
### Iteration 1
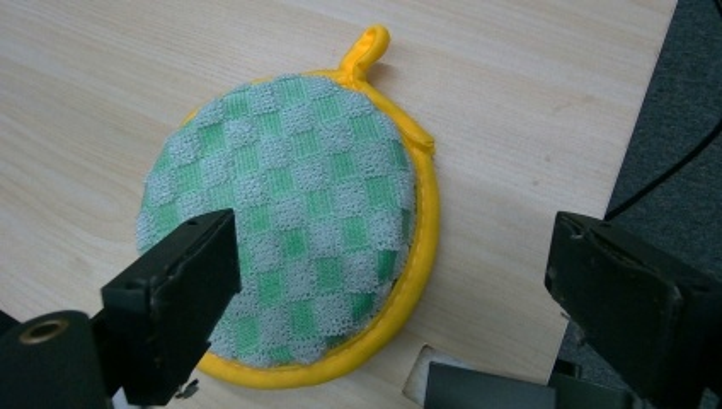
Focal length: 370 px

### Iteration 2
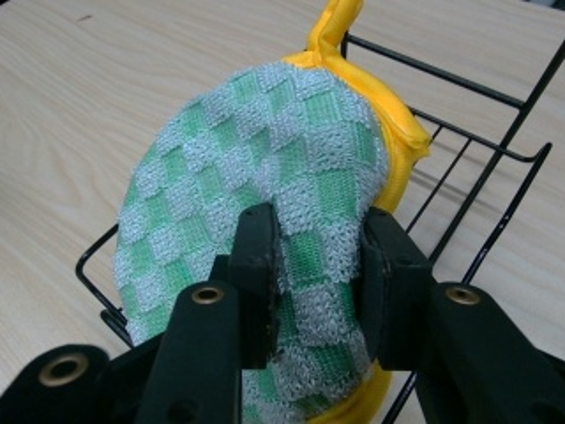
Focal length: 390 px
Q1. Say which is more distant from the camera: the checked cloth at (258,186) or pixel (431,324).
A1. checked cloth at (258,186)

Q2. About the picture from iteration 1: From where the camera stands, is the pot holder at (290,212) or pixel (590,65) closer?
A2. pot holder at (290,212)

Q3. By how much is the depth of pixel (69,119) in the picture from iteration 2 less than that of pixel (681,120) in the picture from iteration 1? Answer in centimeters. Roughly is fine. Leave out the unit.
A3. 53

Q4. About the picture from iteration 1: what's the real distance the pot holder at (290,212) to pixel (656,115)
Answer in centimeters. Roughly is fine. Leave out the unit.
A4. 102

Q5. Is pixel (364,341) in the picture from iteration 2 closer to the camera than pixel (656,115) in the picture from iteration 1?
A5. yes

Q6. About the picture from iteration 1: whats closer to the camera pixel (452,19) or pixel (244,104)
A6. pixel (244,104)

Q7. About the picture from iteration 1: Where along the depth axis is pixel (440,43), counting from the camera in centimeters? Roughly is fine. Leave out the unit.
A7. 17

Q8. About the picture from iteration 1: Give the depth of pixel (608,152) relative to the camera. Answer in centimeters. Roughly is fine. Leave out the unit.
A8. 15

